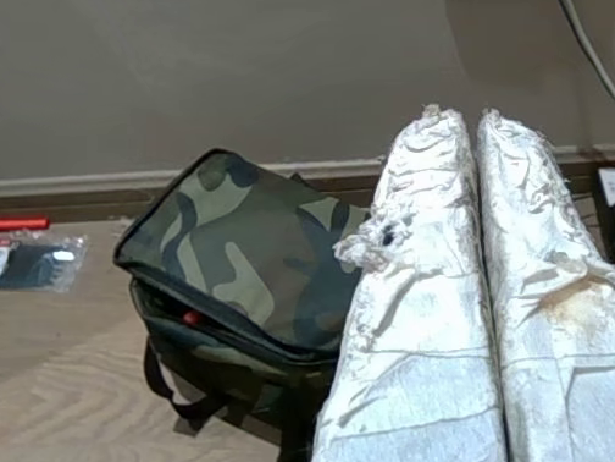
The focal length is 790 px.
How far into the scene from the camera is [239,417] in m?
0.909

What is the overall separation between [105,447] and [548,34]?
698 mm

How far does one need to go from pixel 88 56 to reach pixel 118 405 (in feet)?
1.397

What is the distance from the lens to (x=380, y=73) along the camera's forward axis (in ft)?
3.226

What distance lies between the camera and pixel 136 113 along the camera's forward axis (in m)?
1.067

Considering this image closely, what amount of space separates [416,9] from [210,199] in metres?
0.328

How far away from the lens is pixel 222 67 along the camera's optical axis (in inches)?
39.42

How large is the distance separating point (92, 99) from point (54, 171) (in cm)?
15.1

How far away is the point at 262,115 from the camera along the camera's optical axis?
1048 millimetres

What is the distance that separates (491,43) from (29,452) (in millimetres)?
709

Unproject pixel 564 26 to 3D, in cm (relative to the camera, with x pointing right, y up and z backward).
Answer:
(31.0, 24.6, -90.6)

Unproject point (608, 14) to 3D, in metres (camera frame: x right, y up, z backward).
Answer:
(0.358, 0.257, -0.887)

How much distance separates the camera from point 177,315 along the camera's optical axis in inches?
33.44

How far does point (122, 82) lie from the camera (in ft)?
3.401

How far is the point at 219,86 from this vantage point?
1023mm

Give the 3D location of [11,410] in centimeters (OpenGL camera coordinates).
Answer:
(-34.1, -20.8, -97.9)

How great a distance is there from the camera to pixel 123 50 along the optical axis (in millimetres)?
1000
